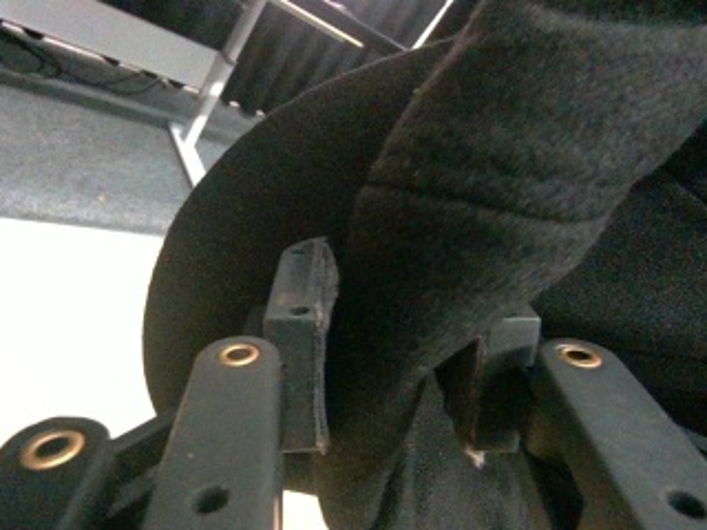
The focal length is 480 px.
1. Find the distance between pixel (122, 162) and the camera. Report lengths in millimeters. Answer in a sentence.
The camera sees pixel (122, 162) at a depth of 1501 millimeters.
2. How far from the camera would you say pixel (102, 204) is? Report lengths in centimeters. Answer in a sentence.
In camera coordinates, pixel (102, 204) has a depth of 131.5 centimeters.
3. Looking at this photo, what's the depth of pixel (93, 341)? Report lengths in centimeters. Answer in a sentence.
From the lens, pixel (93, 341) is about 36.8 centimeters away.
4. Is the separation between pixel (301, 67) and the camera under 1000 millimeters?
No
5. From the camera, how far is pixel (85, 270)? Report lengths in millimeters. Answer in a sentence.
Along the camera's viewing axis, pixel (85, 270) is 410 millimeters out.
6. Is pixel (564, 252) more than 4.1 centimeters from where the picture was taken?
Yes
